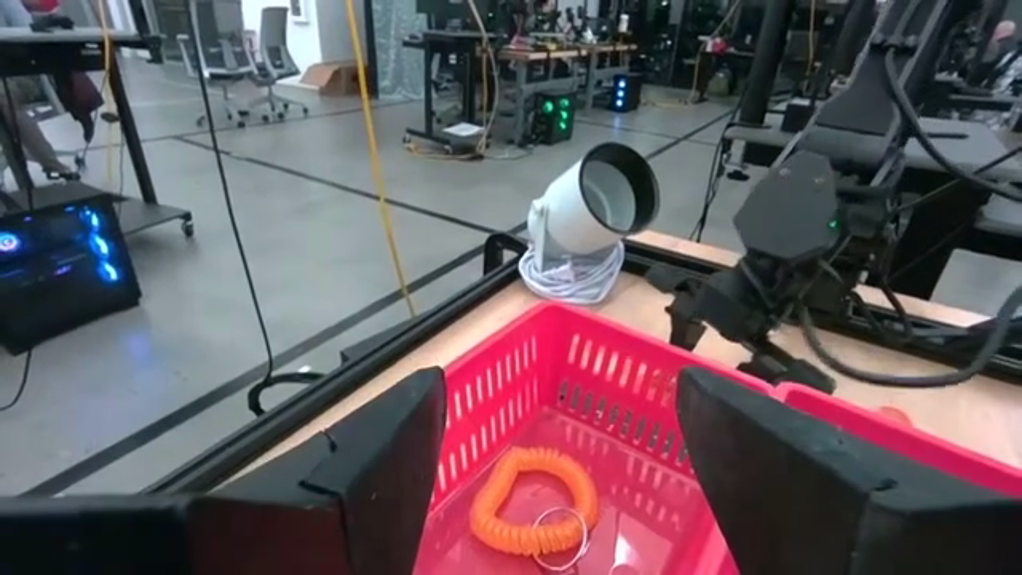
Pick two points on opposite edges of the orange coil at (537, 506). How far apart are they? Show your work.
True size: about 4.3 cm
Opposite edges: (491, 477), (582, 534)
Size in the image = sqrt((582 - 491)^2 + (534 - 477)^2) = 107 px
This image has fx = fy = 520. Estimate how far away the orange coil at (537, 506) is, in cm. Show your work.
Distance from the camera = focal length * true size / size in the image = 520 * 4.3 / 107 = 20.9 cm
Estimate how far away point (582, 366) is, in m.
0.256
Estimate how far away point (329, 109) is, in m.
5.723
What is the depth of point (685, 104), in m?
6.250
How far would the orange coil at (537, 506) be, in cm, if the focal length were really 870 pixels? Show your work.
Distance from the camera = focal length * true size / size in the image = 870 * 4.3 / 107 = 35.0 cm
